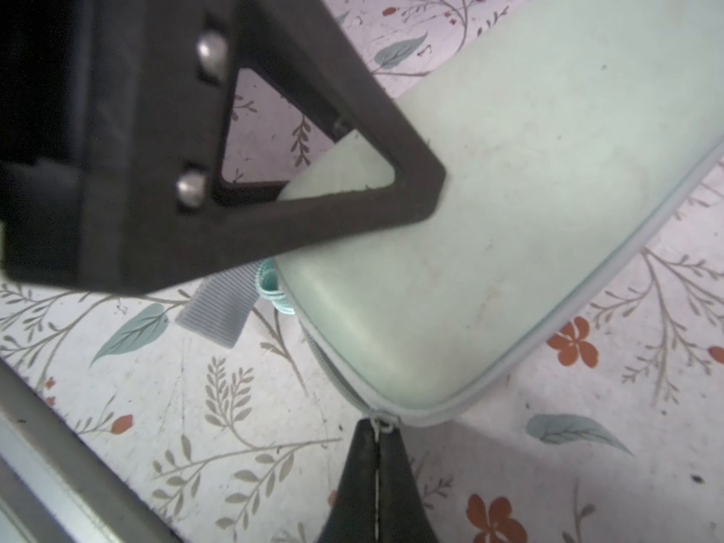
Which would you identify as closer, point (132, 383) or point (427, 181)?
point (427, 181)

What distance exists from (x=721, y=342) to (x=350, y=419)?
131mm

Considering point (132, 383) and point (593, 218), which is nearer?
point (593, 218)

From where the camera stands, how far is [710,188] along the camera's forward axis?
0.11 m

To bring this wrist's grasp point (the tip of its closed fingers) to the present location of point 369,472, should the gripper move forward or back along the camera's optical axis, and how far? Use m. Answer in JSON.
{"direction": "back", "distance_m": 0.023}

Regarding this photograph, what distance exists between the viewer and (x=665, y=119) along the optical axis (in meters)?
0.10

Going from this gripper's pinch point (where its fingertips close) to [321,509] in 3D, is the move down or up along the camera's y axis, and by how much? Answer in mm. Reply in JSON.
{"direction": "down", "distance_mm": 25}

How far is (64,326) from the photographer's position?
0.455ft

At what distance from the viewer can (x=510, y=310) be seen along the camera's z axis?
0.284 ft

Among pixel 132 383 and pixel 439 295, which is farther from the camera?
pixel 132 383

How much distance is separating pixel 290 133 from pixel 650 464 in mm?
185

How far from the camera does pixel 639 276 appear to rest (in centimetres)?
10.9

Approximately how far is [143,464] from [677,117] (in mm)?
222

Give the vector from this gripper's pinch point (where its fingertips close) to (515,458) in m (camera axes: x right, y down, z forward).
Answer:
(0.045, 0.008, 0.003)

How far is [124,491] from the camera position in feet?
0.38

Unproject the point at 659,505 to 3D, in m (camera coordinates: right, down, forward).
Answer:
(0.091, 0.067, 0.089)

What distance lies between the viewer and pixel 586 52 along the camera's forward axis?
0.351 ft

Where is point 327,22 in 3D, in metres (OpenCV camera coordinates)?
(-0.006, -0.044, 0.057)

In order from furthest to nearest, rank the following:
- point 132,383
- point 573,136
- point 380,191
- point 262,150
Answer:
point 262,150, point 132,383, point 573,136, point 380,191

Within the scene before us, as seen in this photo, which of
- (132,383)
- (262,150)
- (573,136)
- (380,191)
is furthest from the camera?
(262,150)

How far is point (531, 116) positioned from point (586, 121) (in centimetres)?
1.9

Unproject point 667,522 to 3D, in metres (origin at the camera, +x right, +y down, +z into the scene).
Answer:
(0.092, 0.071, 0.088)

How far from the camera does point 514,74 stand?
0.11 meters

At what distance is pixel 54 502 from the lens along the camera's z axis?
11.7cm

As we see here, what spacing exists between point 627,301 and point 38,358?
9.35 inches

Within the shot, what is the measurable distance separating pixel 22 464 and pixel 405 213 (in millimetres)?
168

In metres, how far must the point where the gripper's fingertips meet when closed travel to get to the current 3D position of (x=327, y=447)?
0.02
